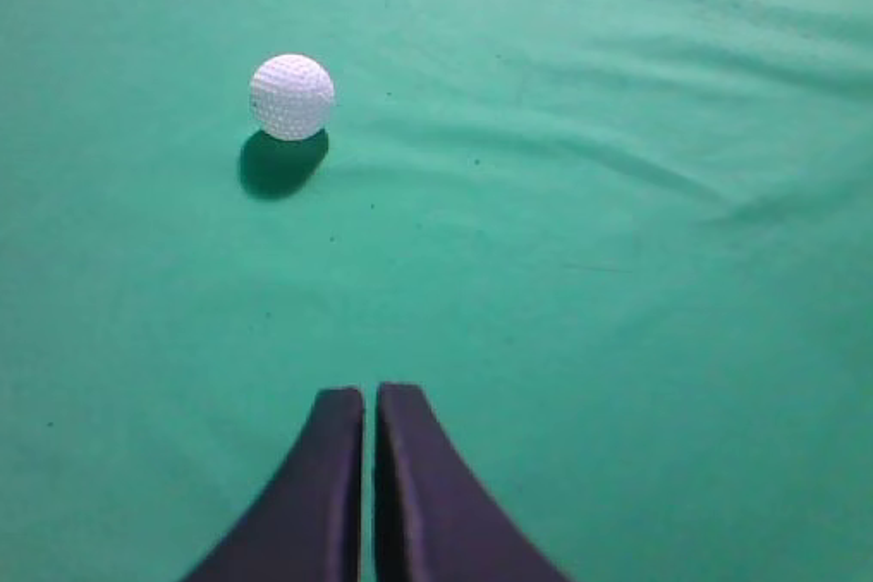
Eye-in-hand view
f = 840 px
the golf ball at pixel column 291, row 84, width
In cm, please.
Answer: 3.8 cm.
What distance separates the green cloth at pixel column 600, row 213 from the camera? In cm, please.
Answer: 35.7 cm.
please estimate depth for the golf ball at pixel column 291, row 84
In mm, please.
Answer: 375 mm.
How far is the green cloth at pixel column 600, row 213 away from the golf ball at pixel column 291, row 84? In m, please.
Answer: 0.145 m.
